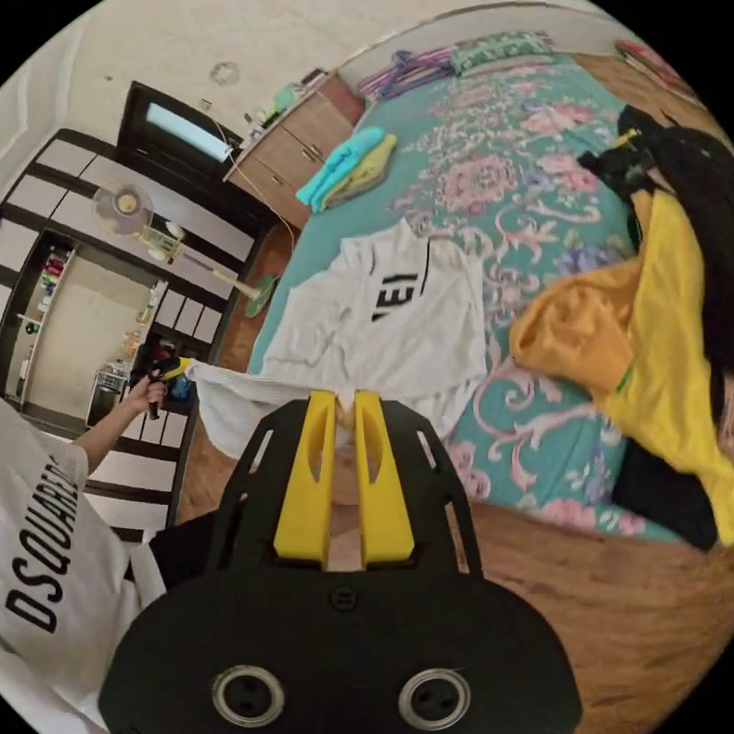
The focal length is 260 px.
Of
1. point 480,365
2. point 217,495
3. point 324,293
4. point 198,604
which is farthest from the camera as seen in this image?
point 217,495

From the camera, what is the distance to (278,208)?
180.6 centimetres

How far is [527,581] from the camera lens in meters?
0.512

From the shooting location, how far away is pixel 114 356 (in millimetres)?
1844

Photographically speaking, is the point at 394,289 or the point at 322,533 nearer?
the point at 322,533

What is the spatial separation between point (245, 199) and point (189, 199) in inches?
23.66

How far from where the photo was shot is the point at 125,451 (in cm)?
174.7

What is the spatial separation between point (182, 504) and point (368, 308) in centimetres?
292.5

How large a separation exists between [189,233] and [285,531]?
3034 millimetres

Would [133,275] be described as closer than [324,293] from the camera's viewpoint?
No

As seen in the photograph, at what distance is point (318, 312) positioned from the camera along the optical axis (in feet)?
1.946

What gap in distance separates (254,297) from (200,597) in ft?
7.832

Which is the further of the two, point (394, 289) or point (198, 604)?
point (394, 289)

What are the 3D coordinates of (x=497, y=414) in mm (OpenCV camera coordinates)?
(161, 54, 294)

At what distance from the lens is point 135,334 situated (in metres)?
1.994

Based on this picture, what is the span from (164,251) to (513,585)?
8.457 feet

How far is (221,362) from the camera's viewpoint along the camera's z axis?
7.528 ft

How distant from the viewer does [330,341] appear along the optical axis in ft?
1.721

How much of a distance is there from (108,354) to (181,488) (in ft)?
5.394

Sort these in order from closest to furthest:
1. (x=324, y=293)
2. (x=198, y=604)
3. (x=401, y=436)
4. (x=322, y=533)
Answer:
(x=198, y=604) → (x=322, y=533) → (x=401, y=436) → (x=324, y=293)

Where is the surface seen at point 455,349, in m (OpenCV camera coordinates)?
(0.125, -0.027, 0.362)

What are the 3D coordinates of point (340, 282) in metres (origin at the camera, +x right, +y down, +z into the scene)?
(-0.059, -0.195, 0.584)

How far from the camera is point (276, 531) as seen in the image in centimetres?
5.6
